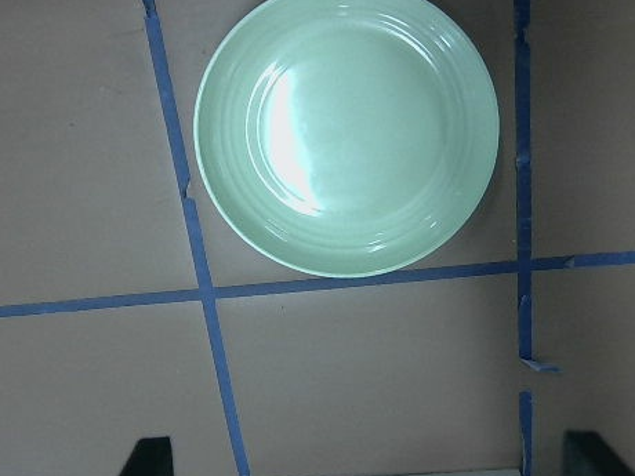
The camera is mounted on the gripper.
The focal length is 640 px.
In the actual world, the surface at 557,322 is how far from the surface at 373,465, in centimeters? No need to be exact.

It comes to 20 cm.

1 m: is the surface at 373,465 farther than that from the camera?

No

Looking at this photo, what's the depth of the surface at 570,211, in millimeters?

Around 451 mm.

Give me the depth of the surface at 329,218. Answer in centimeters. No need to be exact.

Approximately 46 cm.

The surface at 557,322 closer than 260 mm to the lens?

No

